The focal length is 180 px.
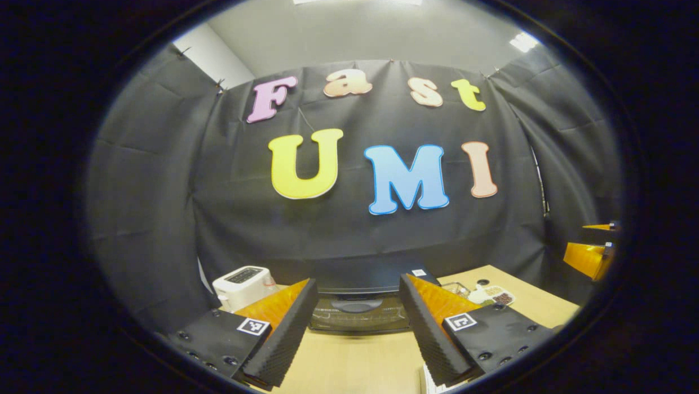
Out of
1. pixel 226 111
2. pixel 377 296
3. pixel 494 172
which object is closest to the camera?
pixel 377 296

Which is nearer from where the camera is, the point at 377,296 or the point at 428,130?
the point at 377,296

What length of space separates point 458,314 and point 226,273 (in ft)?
3.492

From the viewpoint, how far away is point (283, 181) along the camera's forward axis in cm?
74.3

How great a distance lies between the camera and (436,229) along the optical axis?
707 mm

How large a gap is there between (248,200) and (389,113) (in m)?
0.808

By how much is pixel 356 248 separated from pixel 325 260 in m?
0.148

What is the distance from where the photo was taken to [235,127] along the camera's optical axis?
805 mm

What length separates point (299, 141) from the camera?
0.760 metres

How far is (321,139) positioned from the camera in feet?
2.495

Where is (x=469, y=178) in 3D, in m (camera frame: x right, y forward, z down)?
(0.573, 0.724, -0.102)

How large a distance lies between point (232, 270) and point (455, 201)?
1177mm

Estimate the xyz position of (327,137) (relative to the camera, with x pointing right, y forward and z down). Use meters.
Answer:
(-0.100, 0.761, -0.301)

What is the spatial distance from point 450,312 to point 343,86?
42.23 inches

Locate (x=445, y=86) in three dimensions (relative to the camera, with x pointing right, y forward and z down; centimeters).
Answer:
(56.9, 77.8, -75.7)

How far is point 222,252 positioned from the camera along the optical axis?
2.386ft

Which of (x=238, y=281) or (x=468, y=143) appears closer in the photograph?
(x=238, y=281)

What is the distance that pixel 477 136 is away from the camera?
0.749 meters

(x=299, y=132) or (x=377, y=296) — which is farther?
(x=299, y=132)

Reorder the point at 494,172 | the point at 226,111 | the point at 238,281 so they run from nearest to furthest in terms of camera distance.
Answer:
1. the point at 238,281
2. the point at 494,172
3. the point at 226,111

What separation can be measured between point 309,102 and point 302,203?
59.9 cm

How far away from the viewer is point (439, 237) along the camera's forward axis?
704mm

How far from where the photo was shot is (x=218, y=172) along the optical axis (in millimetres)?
751
